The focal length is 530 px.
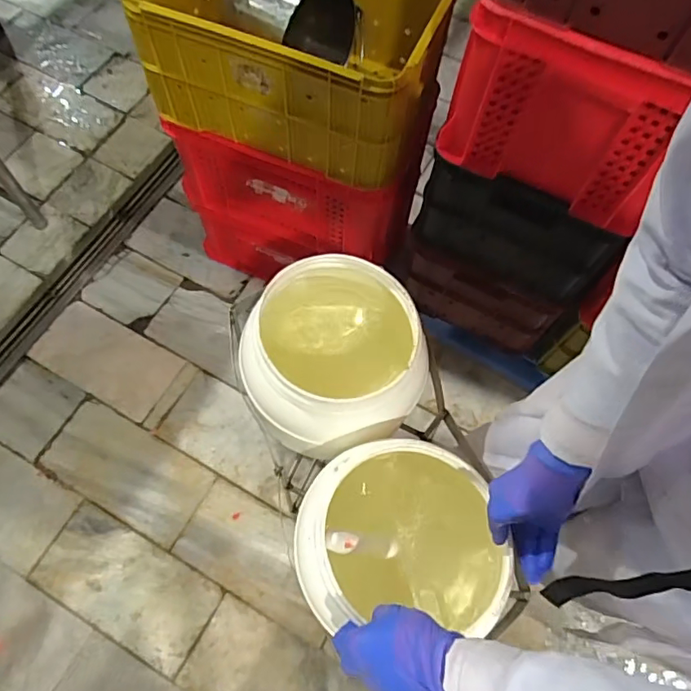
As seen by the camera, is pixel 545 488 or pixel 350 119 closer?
pixel 545 488

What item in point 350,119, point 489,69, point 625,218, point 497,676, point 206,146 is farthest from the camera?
point 206,146

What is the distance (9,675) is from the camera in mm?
1057

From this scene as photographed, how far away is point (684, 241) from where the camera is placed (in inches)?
13.59

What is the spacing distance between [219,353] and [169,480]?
1.130 feet

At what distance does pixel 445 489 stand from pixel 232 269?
0.969 meters

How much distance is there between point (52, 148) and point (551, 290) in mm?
1547

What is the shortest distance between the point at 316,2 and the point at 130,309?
88.7 centimetres

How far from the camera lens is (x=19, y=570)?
113.9cm

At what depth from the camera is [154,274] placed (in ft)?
4.837

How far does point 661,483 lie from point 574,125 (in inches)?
20.09

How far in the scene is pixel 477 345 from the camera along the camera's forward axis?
1.364m

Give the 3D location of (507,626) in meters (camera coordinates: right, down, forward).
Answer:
(0.196, 0.341, 0.638)

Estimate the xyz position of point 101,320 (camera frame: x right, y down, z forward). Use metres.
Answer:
(-0.663, -0.068, 1.415)

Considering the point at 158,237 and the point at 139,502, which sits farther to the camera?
the point at 158,237

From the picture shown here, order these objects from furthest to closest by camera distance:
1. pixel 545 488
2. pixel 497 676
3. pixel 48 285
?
pixel 48 285
pixel 545 488
pixel 497 676

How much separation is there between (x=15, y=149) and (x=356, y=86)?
1338 millimetres

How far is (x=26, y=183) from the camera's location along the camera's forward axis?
1.570m

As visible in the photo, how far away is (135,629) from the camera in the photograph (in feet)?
3.627

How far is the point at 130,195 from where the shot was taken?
155.1 centimetres

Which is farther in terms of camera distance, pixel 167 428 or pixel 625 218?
pixel 167 428

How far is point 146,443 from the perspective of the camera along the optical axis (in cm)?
126.7

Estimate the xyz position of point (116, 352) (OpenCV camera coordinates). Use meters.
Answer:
(-0.603, 0.018, 1.369)
